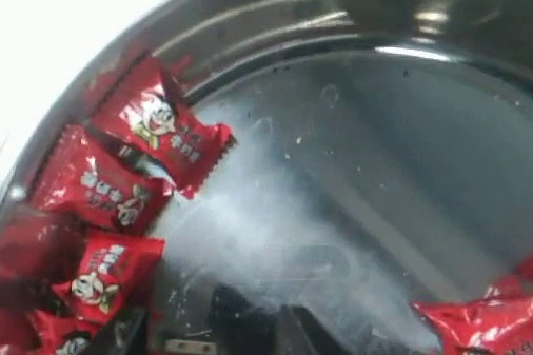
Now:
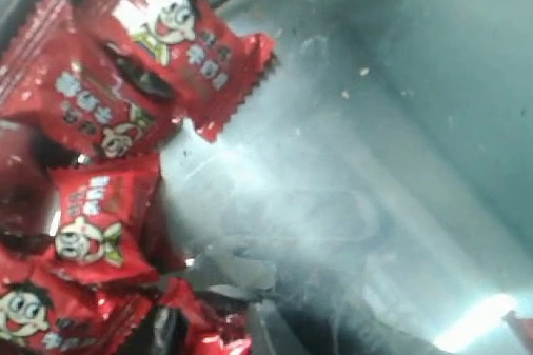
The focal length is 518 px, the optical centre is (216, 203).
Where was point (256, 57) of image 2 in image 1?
[218, 139]
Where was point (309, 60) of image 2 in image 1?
[260, 134]
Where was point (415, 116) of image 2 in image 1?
[337, 168]
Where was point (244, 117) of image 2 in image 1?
[213, 179]
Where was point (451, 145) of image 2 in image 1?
[364, 187]
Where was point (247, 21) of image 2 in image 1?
[212, 112]
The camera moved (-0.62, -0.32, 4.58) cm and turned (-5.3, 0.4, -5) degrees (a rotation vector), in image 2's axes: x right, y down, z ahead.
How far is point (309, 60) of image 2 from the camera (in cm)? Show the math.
Same point in image 1: (260, 134)
Lens distortion: small
Without the rotation = (260, 134) rotated by (5.3, -0.4, 5) degrees = (265, 89)
Parallax in x = 265 − 309 = -44 px
Pixels from centre = 265 − 216 = 49 px
Depth = (focal length × move right − pixels from centre × move ahead) / parallax = (518 × (-0.62) − 49 × 4.58) / (-44) = (-321.16 − 224.42) / (-44) = -545.58 / (-44) = 12.4 cm
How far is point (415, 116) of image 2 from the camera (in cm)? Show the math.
Same point in image 1: (337, 168)
Lens distortion: small
Without the rotation = (337, 168) rotated by (5.3, -0.4, 5) degrees = (339, 130)
Parallax in x = 339 − 415 = -76 px
Pixels from centre = 339 − 216 = 123 px
Depth = (focal length × move right − pixels from centre × move ahead) / parallax = (518 × (-0.62) − 123 × 4.58) / (-76) = (-321.16 − 563.34) / (-76) = -884.5 / (-76) = 11.6 cm
